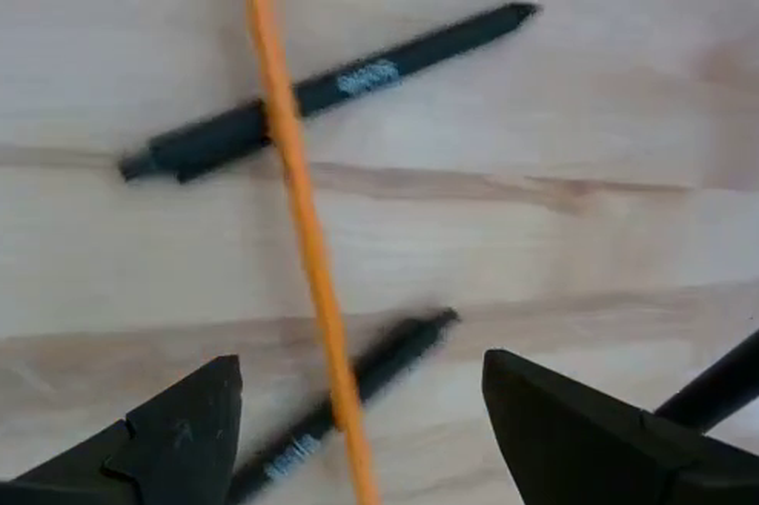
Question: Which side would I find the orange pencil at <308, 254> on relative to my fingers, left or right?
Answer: left

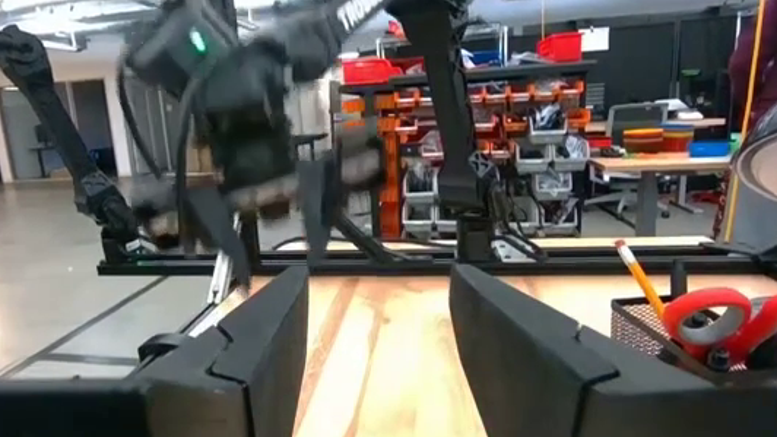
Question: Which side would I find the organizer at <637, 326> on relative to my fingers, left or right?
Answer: right

